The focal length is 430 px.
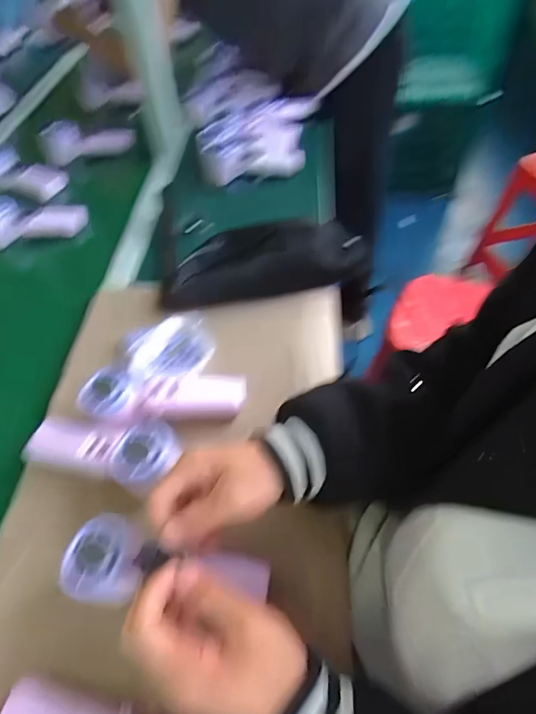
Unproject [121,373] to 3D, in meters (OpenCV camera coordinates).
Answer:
(-0.162, 0.019, 0.466)

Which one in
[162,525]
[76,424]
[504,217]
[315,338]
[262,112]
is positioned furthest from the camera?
[504,217]

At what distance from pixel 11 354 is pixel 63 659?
59.1 centimetres

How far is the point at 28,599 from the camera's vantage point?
14.68 inches

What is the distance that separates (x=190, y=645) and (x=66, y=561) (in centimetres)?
15.1

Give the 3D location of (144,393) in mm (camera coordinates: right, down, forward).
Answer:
(-131, 39, 449)

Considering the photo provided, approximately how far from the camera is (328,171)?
3.934ft

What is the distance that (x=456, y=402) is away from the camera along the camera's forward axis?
344mm

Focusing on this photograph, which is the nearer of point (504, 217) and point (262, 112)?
point (262, 112)

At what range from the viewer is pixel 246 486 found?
31.5 centimetres

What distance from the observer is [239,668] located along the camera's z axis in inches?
9.55

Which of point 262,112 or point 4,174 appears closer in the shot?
point 4,174

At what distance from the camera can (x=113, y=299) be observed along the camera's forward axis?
56.7 centimetres

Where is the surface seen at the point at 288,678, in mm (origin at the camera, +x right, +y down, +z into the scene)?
(12, 191, 247)

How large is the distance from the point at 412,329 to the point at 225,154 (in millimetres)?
521

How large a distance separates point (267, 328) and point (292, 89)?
75.2 centimetres

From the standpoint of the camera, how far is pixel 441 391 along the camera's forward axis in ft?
1.177

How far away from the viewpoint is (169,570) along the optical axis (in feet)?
0.918

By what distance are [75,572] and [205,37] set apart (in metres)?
1.589

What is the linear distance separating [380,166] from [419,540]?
152.9 centimetres

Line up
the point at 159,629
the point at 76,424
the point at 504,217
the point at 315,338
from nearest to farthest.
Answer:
the point at 159,629 → the point at 76,424 → the point at 315,338 → the point at 504,217

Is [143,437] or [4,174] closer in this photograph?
[143,437]

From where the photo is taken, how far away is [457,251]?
219.4 centimetres
